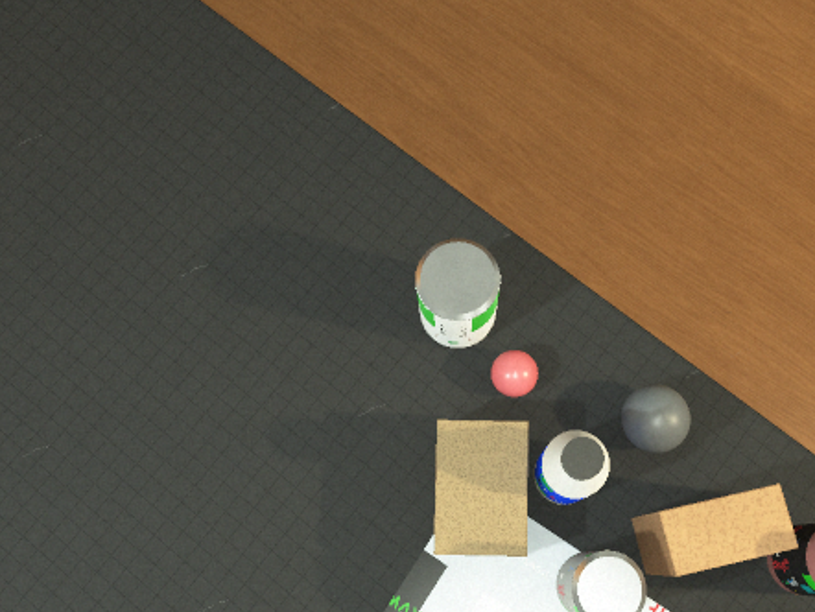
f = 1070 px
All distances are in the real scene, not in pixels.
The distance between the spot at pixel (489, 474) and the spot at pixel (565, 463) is 10.0 centimeters.
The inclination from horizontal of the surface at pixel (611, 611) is 1°.
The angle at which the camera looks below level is 77°.
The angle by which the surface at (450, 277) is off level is 0°.
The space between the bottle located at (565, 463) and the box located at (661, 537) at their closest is 4.1 centimeters.
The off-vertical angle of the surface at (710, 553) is 90°.
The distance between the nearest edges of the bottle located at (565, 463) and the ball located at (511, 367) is 4.8 centimeters.
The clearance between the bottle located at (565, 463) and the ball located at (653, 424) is 3.4 centimeters.
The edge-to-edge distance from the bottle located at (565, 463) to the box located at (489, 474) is 0.9 centimeters.
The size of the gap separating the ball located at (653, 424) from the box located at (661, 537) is 4.5 centimeters.
